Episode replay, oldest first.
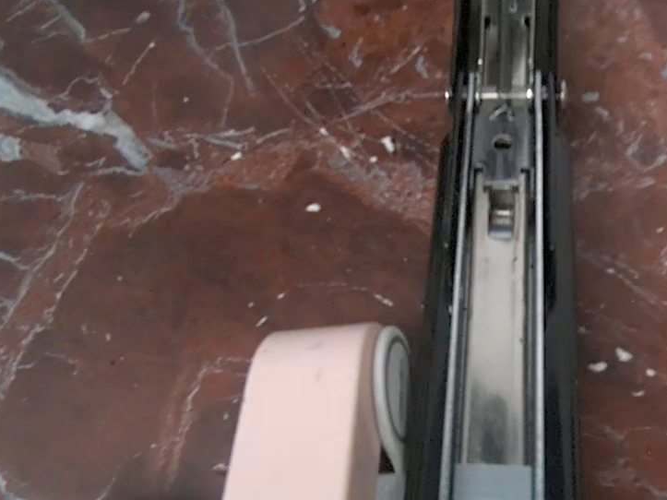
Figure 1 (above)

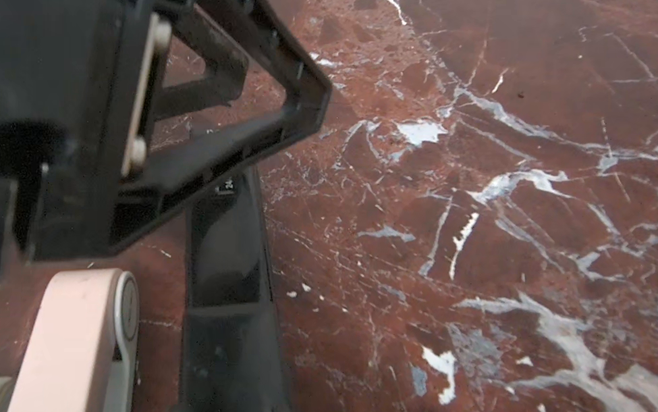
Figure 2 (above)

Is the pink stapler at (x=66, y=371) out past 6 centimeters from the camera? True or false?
true

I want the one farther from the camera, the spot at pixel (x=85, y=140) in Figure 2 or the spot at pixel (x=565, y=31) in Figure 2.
the spot at pixel (x=565, y=31) in Figure 2

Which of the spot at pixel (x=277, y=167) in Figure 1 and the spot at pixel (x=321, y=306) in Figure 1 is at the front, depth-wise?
the spot at pixel (x=321, y=306) in Figure 1

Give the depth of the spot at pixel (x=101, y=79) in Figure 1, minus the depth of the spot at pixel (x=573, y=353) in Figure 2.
4.4 centimeters

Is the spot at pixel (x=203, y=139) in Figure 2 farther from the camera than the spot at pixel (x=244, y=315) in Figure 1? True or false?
false

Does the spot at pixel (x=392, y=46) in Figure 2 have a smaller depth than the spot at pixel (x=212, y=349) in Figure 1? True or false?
false

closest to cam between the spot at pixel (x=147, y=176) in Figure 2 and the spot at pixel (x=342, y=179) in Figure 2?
the spot at pixel (x=147, y=176) in Figure 2

